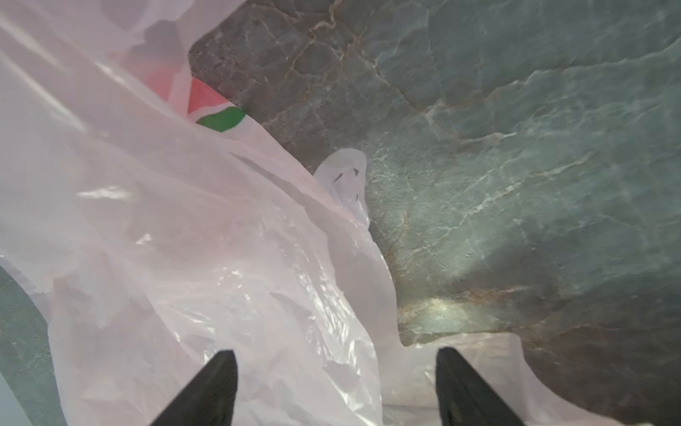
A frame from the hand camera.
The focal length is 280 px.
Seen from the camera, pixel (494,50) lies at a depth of 5.2 in.
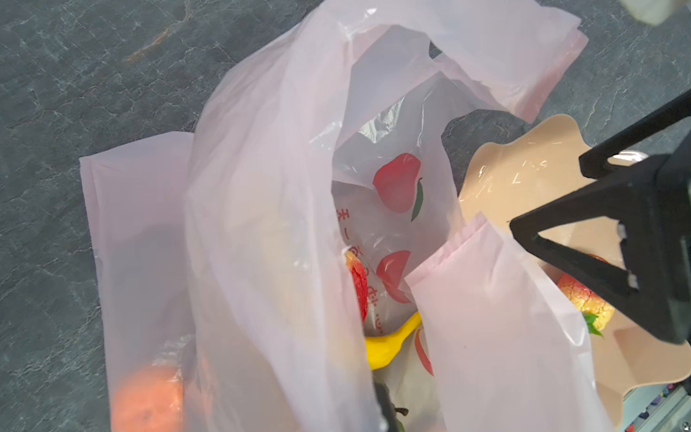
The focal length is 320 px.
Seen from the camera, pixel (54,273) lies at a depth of 11.2 in.
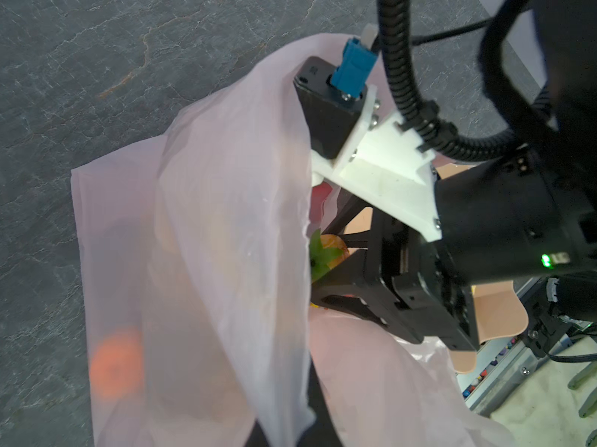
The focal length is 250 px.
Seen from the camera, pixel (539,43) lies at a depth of 3.0 in.
